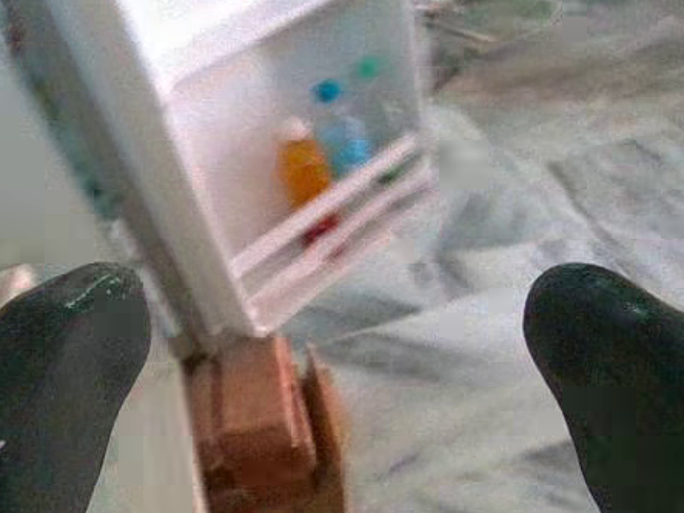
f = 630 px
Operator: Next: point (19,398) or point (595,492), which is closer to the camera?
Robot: point (19,398)
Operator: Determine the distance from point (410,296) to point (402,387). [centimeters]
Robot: 19.7 centimetres
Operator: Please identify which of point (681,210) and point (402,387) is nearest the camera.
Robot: point (402,387)
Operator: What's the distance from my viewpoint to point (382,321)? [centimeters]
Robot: 109.4 centimetres
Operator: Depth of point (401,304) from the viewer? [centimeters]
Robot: 111.7 centimetres
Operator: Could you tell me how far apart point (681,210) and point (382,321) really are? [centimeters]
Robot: 59.3 centimetres
